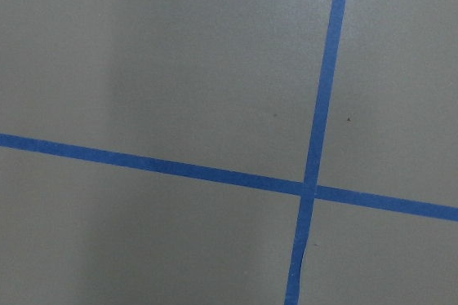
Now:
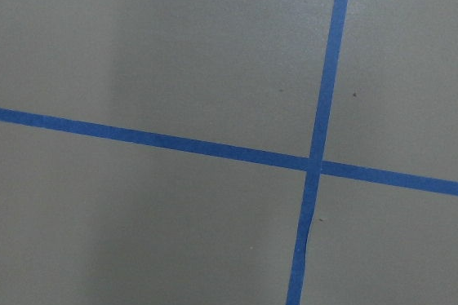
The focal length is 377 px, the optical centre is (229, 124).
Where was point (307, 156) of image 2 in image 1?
[301, 180]
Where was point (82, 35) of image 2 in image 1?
[76, 59]
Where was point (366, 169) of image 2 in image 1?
[360, 193]
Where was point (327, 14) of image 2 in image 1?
[321, 39]
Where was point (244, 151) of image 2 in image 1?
[238, 175]
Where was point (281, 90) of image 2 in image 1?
[275, 115]
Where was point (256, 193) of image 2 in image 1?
[251, 218]
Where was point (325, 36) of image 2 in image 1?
[319, 61]
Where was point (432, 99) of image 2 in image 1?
[425, 124]
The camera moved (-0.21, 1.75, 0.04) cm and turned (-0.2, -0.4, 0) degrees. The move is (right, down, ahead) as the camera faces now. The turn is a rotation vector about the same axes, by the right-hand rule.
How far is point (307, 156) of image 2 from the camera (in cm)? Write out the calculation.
Same point in image 1: (301, 180)
Lens distortion: small
With the camera's turn undone = (301, 180) rotated by (0.2, 0.4, 0) degrees = (304, 179)
Shift in y = 179 − 156 = 23 px
Pixels from centre = 179 − 124 = 55 px
Depth = (focal length × move down − pixels from centre × move ahead) / shift = (377 × 1.75 − 55 × 0.04) / 23 = (659.75 − 2.2) / 23 = 657.55 / 23 = 28.6 cm
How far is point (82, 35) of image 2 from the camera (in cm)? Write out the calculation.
Same point in image 1: (76, 59)
Lens distortion: small
With the camera's turn undone = (76, 59) rotated by (0.2, 0.4, 0) degrees = (79, 58)
Shift in y = 58 − 35 = 23 px
Pixels from centre = 58 − 124 = -66 px
Depth = (focal length × move down − pixels from centre × move ahead) / shift = (377 × 1.75 − (-66) × 0.04) / 23 = (659.75 − (-2.64)) / 23 = 662.39 / 23 = 28.8 cm
